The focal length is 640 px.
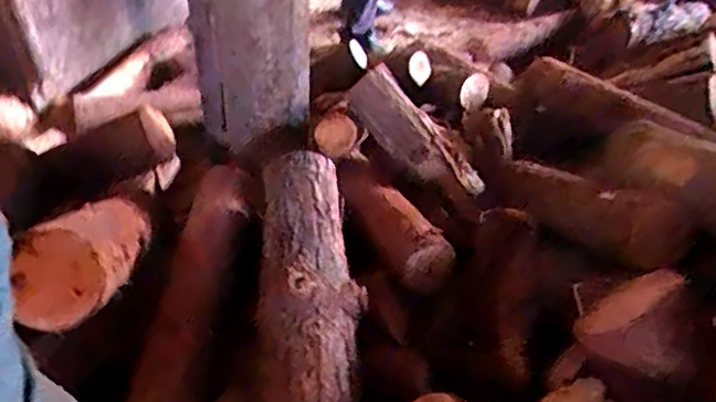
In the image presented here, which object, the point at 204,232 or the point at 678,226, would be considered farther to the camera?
the point at 204,232

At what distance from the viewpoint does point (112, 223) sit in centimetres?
92.6

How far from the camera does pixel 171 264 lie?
1.153 m

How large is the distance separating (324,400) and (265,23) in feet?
2.022

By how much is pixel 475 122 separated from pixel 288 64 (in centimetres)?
41.9

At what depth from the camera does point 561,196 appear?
1.073 meters

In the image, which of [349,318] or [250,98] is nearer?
[349,318]

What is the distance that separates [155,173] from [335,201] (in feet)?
1.628

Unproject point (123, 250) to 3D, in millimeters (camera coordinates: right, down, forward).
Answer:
(-328, 69, 892)

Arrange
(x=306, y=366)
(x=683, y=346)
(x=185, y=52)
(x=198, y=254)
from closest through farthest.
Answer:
1. (x=683, y=346)
2. (x=306, y=366)
3. (x=198, y=254)
4. (x=185, y=52)

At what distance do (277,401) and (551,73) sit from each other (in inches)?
36.48

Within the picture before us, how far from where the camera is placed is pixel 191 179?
4.974 feet

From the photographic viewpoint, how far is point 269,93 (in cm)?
109.7

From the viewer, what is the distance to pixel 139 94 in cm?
185.6

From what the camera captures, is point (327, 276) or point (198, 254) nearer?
point (327, 276)

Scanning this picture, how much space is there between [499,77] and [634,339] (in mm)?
1011

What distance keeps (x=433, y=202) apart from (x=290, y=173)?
0.322 m

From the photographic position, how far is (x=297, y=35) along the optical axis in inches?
42.32

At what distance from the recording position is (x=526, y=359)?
2.950ft

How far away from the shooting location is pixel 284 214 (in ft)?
3.268

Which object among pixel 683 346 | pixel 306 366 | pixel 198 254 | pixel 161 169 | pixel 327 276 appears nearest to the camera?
pixel 683 346

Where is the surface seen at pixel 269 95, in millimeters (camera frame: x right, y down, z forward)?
(-153, -181, 1098)

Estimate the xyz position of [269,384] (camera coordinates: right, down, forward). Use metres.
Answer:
(-0.112, 0.231, 0.801)
